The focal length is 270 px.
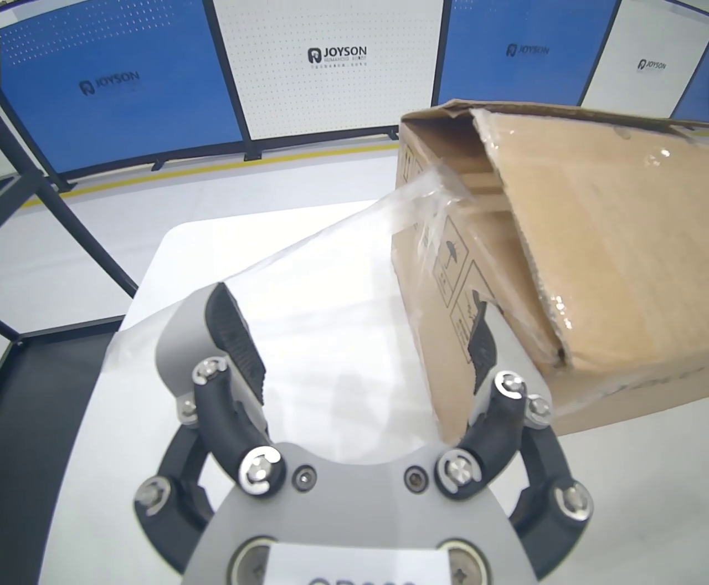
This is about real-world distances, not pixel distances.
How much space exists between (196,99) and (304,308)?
222.6cm

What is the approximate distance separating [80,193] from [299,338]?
2585 millimetres

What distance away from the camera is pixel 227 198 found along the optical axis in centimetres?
167.6

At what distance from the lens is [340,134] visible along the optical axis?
82.38 inches

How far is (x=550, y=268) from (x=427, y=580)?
4.14 inches

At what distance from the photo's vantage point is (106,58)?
143.4 centimetres

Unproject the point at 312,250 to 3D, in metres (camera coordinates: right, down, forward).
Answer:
(-0.067, -0.060, 0.367)

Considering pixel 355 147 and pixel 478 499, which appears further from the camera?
pixel 355 147

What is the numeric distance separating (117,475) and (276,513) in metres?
0.251

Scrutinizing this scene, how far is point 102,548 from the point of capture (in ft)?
0.540

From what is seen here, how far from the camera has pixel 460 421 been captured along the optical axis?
173 millimetres

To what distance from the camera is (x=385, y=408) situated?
0.231 metres

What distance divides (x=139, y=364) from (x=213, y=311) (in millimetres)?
247

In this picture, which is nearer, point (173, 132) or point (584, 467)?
point (584, 467)

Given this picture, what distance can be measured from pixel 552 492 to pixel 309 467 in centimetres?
6.1

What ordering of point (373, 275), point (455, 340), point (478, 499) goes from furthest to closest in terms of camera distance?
1. point (373, 275)
2. point (455, 340)
3. point (478, 499)

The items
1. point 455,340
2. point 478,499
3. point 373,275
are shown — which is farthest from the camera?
point 373,275

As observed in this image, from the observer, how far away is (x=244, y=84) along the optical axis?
67.86 inches

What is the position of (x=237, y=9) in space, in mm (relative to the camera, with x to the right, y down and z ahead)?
(-740, -1690, 1439)

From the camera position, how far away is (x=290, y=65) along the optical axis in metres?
1.701

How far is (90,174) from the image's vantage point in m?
1.885

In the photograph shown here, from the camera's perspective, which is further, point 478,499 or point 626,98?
point 626,98

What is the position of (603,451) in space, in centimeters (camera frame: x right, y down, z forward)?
(20.0, 13.1, 20.1)
